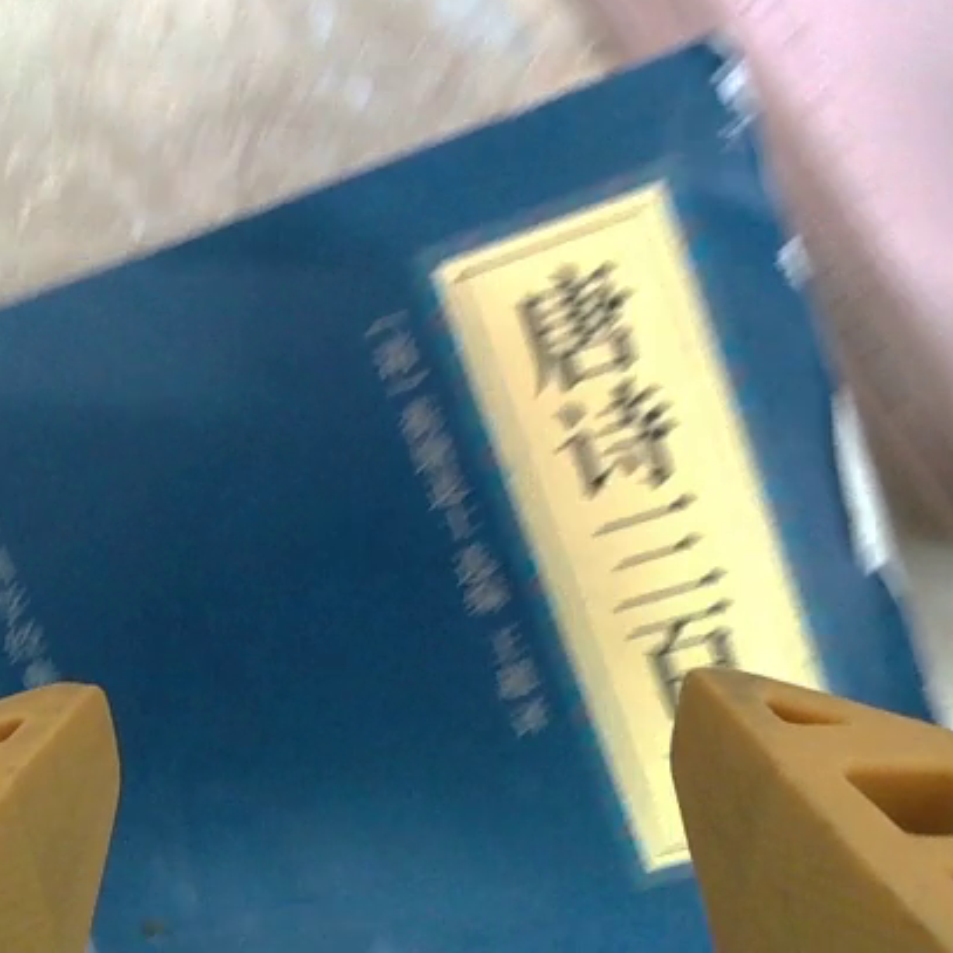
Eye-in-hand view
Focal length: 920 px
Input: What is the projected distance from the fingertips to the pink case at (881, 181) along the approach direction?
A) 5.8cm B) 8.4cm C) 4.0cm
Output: B)
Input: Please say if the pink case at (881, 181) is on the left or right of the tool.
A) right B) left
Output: A)
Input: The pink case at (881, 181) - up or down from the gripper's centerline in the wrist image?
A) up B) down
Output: A)
